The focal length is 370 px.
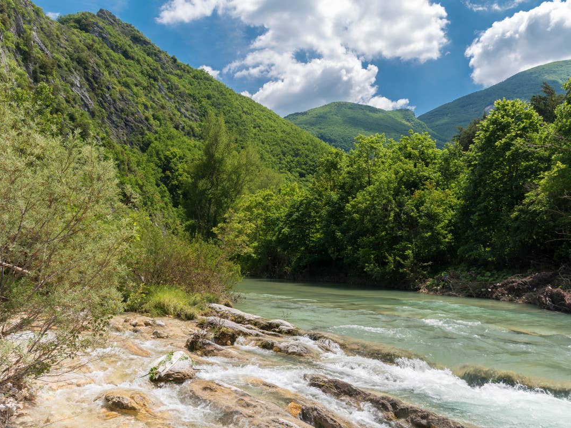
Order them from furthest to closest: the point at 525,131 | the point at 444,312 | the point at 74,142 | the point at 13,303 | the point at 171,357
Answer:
the point at 525,131, the point at 444,312, the point at 171,357, the point at 74,142, the point at 13,303

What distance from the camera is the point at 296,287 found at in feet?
98.2

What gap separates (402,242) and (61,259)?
27.2m

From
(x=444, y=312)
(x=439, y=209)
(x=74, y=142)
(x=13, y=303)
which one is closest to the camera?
(x=13, y=303)

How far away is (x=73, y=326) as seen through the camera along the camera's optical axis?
4.51 meters

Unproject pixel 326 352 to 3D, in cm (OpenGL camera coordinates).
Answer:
(102, -347, -928)

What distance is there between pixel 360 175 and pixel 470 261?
12600mm

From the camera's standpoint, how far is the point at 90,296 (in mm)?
4493

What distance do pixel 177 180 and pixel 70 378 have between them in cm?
7103

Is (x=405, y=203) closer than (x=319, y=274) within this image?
Yes

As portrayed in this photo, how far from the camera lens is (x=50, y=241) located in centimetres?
423

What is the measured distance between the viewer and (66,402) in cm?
515

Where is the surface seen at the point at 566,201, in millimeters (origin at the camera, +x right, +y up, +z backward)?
(14022, 628, -18302)

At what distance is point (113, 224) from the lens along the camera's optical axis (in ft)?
20.1

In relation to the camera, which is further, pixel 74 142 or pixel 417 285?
pixel 417 285

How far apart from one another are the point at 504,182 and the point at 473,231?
3.72 meters

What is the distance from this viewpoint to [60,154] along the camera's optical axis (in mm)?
4567

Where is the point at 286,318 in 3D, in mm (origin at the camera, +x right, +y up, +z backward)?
(28, -3879, -13885)

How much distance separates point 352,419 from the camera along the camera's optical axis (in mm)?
5501

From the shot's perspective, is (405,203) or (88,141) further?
(405,203)

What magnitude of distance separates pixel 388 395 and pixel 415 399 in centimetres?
47

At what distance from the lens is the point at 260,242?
42220 mm

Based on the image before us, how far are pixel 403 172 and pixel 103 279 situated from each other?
3019cm
